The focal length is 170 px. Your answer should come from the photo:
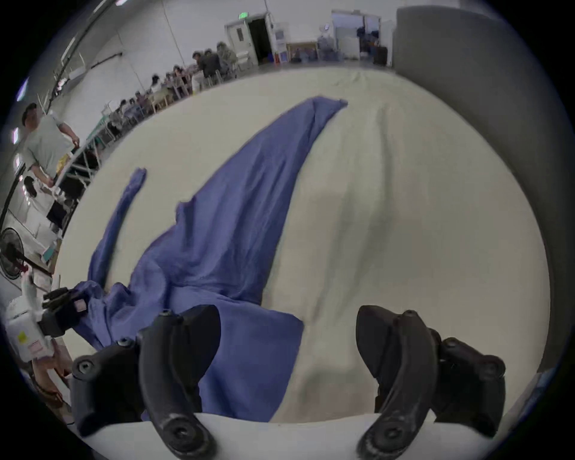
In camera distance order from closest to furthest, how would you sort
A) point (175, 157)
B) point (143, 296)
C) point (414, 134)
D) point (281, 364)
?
point (281, 364) < point (143, 296) < point (414, 134) < point (175, 157)

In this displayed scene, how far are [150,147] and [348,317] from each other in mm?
695

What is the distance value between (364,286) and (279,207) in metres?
0.120

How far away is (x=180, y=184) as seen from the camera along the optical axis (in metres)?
0.253

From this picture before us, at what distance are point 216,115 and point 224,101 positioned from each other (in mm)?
154

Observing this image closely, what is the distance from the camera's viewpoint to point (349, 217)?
174 millimetres

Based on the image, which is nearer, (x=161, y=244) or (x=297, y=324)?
(x=297, y=324)

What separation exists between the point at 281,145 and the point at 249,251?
0.566 ft

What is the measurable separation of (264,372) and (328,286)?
9.8cm

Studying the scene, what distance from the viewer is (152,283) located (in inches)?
6.67

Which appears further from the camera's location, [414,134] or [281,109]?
[281,109]

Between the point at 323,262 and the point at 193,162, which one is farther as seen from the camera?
the point at 193,162

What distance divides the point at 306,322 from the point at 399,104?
548 mm

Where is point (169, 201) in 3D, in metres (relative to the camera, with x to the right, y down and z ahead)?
(-0.196, -0.047, 0.237)

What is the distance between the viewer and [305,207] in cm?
18.8

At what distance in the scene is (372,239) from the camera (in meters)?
0.157

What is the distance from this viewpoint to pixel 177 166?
0.950 ft

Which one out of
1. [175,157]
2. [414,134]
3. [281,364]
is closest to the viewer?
[281,364]

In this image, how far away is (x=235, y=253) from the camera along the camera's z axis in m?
0.169

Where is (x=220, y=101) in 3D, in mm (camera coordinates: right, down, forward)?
(-257, -494, 498)

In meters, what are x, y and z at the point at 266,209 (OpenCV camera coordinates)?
(-0.023, -0.023, 0.190)

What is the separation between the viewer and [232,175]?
0.226 meters

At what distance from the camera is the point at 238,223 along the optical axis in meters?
0.181
